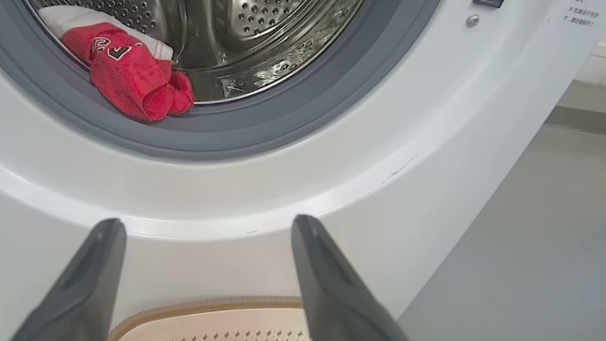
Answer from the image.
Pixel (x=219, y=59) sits 662 mm from the camera.
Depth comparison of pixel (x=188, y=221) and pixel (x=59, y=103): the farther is pixel (x=188, y=221).
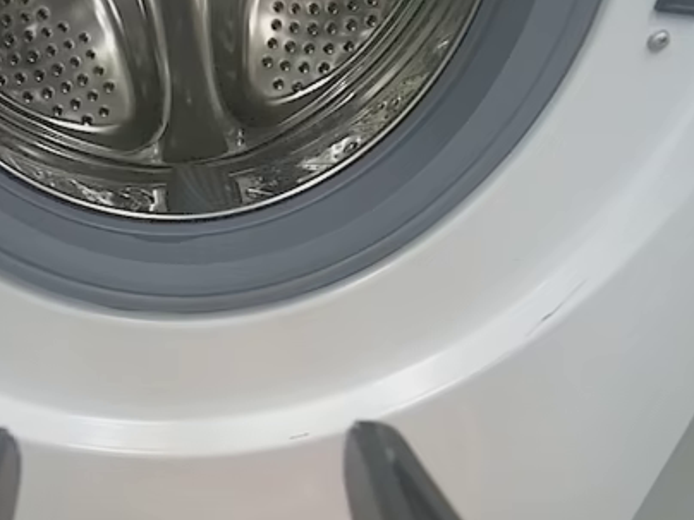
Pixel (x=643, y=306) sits 448 mm from the camera.
